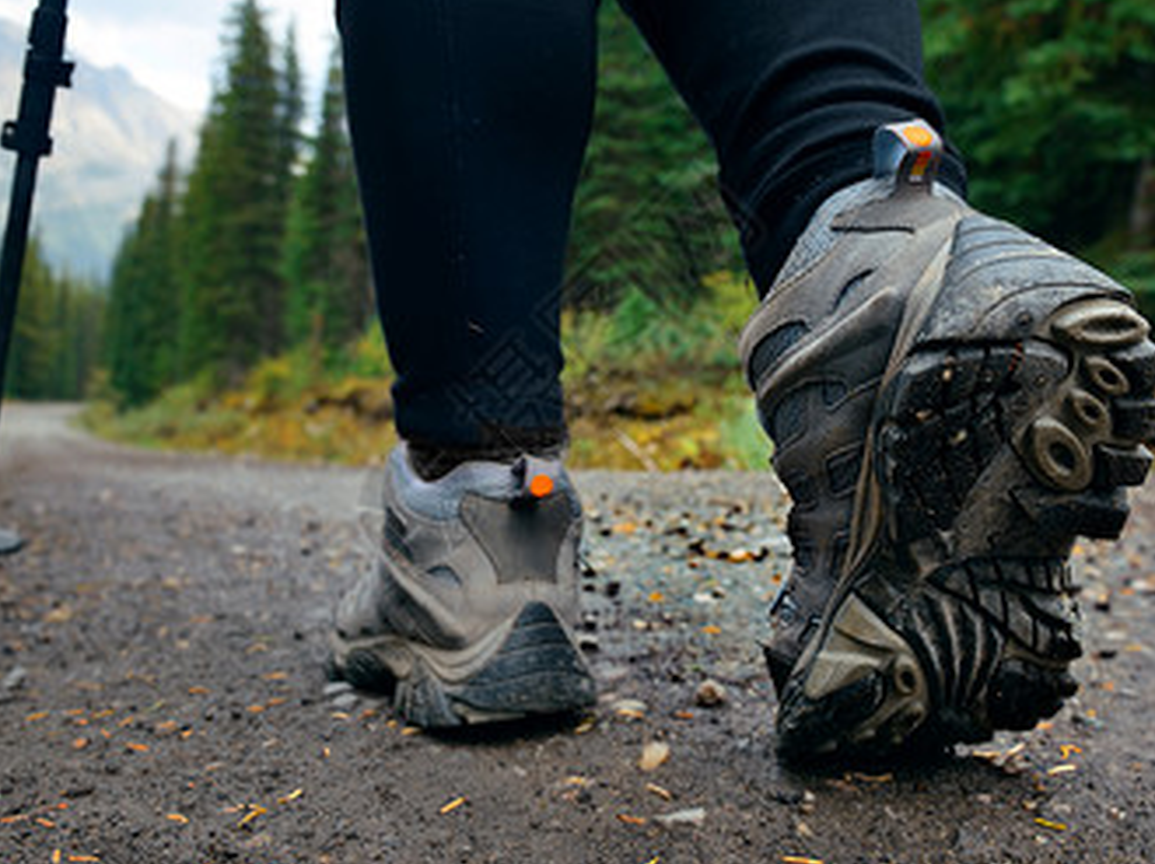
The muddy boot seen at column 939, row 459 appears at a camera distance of 419 mm.
